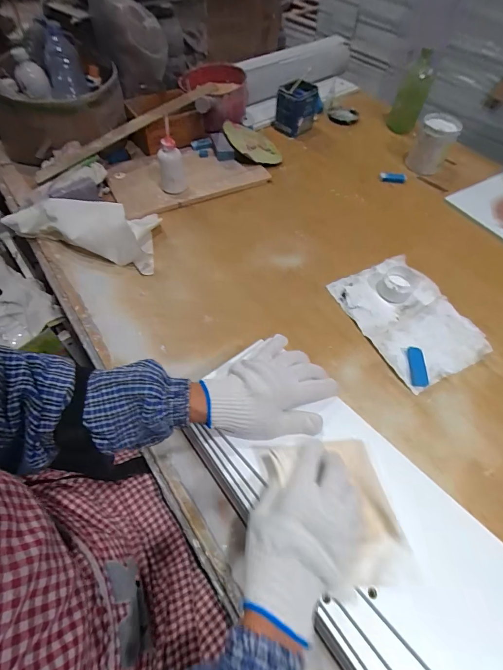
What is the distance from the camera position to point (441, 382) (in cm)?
58.2

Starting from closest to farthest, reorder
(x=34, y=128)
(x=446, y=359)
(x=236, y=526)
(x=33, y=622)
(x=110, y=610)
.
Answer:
1. (x=33, y=622)
2. (x=110, y=610)
3. (x=236, y=526)
4. (x=446, y=359)
5. (x=34, y=128)

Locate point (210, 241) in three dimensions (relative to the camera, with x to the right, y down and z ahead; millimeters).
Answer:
(-94, -215, 773)

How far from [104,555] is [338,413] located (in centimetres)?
32.0

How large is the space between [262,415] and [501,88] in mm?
1451

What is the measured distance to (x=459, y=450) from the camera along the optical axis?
51.9 cm

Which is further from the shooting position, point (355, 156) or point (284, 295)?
point (355, 156)

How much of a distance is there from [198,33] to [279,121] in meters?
0.450

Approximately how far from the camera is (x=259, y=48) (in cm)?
122.6

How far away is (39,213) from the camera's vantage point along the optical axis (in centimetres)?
73.5

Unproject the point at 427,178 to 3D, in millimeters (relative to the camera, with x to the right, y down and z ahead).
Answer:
(500, -445, 954)

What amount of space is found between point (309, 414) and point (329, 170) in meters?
0.801

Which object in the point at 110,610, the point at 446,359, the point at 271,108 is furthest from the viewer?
the point at 271,108

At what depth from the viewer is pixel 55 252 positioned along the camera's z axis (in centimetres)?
74.1

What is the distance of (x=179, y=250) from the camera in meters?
0.754

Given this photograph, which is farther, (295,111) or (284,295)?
(295,111)

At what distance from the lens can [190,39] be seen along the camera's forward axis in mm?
1188

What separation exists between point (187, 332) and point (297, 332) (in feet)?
0.684

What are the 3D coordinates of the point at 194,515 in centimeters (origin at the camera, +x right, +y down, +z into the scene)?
(-7.7, 24.4, 45.4)

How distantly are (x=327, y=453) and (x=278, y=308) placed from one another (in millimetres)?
343

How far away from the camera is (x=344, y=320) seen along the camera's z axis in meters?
0.662

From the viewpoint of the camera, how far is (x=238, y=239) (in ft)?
2.591
